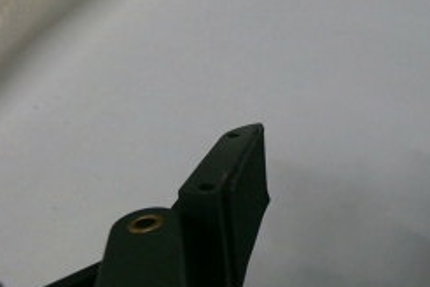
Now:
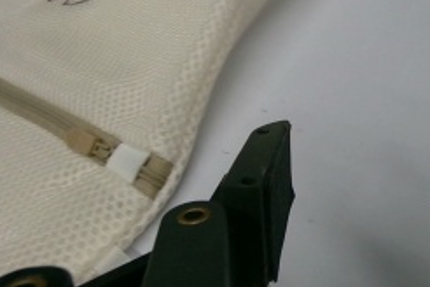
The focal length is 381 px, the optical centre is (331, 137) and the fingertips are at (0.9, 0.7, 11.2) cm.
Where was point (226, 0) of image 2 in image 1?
out of view
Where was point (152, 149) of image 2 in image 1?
out of view
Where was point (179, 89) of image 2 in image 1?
out of view
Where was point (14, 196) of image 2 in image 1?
out of view
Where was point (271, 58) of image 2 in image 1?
[54, 56]
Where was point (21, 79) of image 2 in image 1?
out of view
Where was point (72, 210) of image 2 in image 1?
out of view
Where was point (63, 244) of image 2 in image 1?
out of view
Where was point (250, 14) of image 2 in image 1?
[23, 11]
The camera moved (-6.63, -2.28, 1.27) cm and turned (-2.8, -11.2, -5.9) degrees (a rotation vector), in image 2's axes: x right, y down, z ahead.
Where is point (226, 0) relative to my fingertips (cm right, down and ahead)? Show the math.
Same point in image 1: out of view, so can't triangulate
Depth by eye ≈ 22.4 cm
Right of the camera = (x - centre x) × depth / focal length = (226 - 331) × 22.4 / 381 = -6.2 cm
Down from the camera = (y - centre y) × depth / focal length = (0 - 137) × 22.4 / 381 = -8.1 cm
From the fingertips = (right, down, depth) - fingertips = (-6.2, -8.1, 22.4) - (0.9, 0.7, 11.2) = (-7.1, -8.8, 11.2) cm
Between the fingers? no
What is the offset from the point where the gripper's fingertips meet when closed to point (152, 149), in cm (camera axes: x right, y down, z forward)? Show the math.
Same point in image 1: out of view, so can't triangulate
Depth by eye ≈ 17.7 cm
Right of the camera = (x - centre x) × depth / focal length = (152 - 331) × 17.7 / 381 = -8.3 cm
Down from the camera = (y - centre y) × depth / focal length = (149 - 137) × 17.7 / 381 = 0.6 cm
From the fingertips = (right, down, depth) - fingertips = (-8.3, 0.6, 17.7) - (0.9, 0.7, 11.2) = (-9.2, -0.1, 6.5) cm
Between the fingers? no
